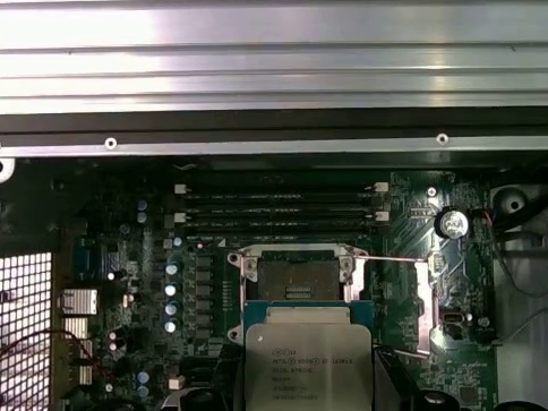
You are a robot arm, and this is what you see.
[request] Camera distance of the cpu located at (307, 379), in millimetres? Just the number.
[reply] 149
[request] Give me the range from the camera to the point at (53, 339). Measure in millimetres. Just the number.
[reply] 300
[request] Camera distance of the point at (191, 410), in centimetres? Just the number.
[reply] 10.1
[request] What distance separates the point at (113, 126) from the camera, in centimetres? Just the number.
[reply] 18.7
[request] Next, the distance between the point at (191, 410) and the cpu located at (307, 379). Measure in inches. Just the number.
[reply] 2.2
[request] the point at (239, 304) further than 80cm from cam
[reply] nope
